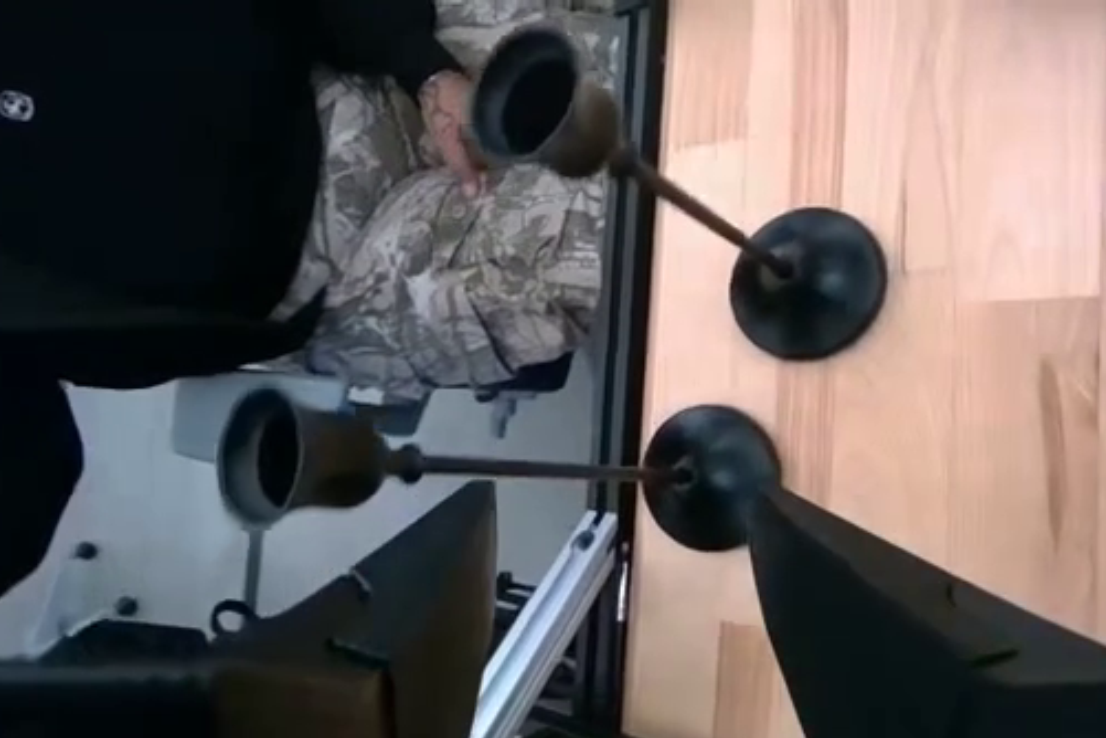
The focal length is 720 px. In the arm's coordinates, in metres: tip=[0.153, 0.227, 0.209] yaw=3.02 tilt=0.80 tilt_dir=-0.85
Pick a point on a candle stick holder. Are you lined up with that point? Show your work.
Candle stick holder: pixel (546, 118)
Going straight down, the gripper lands at: (934, 501)
Gap right in the picture ≈ -0.038 m
Gap up in the picture ≈ 0.088 m
Picture right, in the arm's axes = (cos(yaw), sin(yaw)) = (cos(3.02), sin(3.02)) = (-0.993, 0.121)
Picture up, in the arm's axes = (-sin(yaw), cos(yaw)) = (-0.121, -0.993)
Move = gap right · picture right + gap up · picture up = -0.038 · (-0.993, 0.121) + 0.088 · (-0.121, -0.993) = (0.027, -0.092) m
Target = tip + move = (0.153, 0.227) + (0.027, -0.092) = (0.180, 0.135) m
Distance to move = √(0.027² + (-0.092)²) = 0.096 m
Lined up (within 0.02 m)? 0.096 ≥ 0.02, so no
